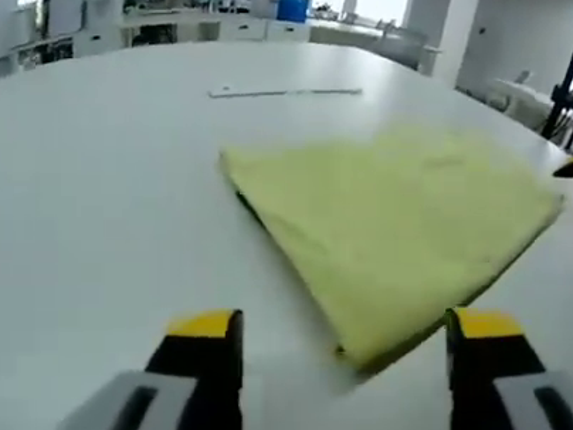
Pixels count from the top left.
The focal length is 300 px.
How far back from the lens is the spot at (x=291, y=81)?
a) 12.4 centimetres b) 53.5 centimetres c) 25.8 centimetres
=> b
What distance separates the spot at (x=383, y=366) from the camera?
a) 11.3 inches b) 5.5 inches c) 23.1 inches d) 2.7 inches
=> b
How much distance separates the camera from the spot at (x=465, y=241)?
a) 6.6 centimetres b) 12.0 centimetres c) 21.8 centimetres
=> c
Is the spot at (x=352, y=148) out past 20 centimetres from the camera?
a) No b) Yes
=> b
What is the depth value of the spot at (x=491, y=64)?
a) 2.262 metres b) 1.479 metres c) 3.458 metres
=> c
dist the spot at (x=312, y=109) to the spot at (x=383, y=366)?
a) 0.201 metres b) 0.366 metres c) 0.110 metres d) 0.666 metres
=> b
